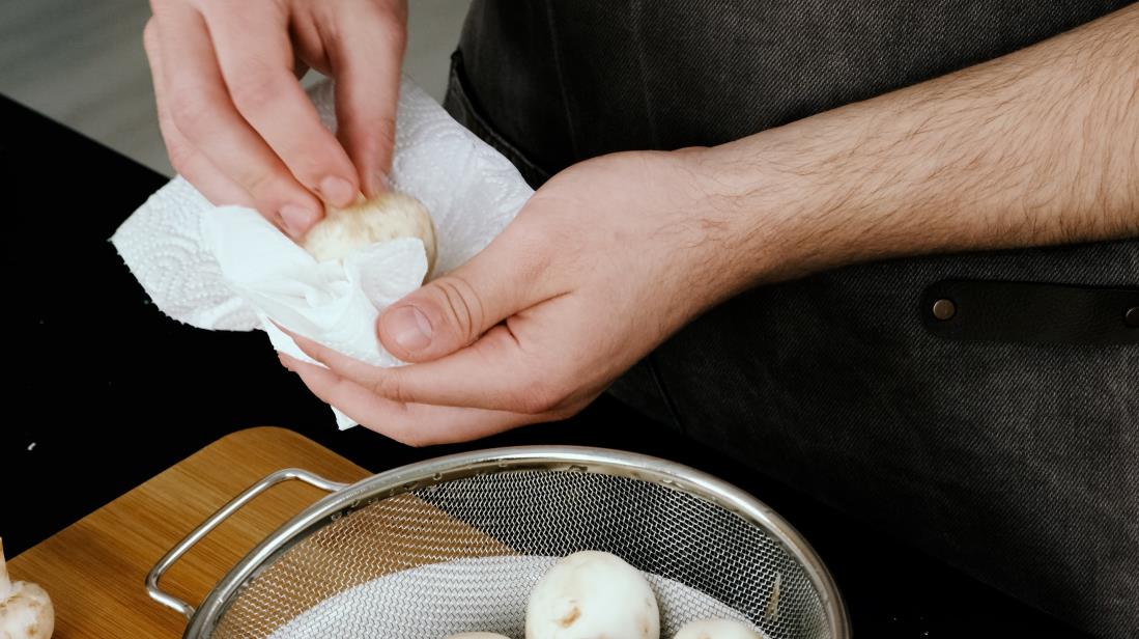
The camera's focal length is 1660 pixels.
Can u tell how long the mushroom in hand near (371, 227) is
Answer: 1.8 inches
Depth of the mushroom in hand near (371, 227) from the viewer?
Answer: 23.8 inches
